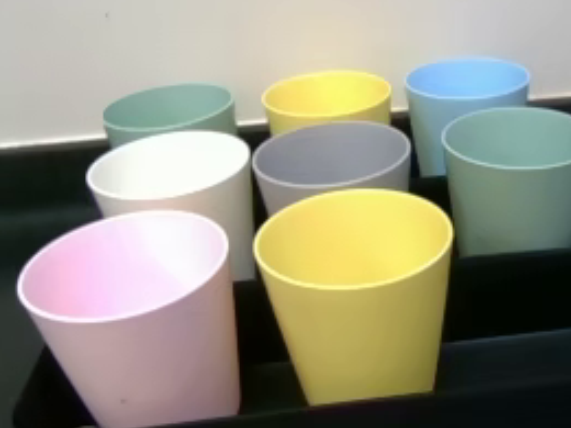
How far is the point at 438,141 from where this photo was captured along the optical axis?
399 millimetres

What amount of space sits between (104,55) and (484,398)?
338 mm

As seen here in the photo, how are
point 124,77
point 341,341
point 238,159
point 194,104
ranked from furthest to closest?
point 124,77
point 194,104
point 238,159
point 341,341

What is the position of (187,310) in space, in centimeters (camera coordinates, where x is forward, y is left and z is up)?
(25.8, 3.3, -3.4)

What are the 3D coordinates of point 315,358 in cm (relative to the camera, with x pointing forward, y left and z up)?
(26.5, -1.2, -5.4)

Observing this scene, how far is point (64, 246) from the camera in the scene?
11.84 inches

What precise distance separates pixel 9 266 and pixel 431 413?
0.999ft

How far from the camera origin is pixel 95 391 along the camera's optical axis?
27.1 cm

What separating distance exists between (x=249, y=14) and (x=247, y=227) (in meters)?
0.166

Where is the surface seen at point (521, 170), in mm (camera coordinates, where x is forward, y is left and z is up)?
(309, -106, 20)

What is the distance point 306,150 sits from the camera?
0.373 m

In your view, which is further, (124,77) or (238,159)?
(124,77)

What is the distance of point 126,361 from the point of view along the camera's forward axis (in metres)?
0.258

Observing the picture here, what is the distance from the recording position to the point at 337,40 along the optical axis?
462 mm

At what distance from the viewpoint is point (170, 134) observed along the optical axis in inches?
14.73

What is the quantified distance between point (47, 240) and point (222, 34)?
17.2 cm

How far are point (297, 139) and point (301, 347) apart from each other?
5.36 inches

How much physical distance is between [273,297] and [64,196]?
294 mm

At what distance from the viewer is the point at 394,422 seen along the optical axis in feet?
0.857

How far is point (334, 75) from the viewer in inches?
17.15

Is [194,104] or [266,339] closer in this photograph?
[266,339]

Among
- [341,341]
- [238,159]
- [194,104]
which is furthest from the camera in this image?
[194,104]
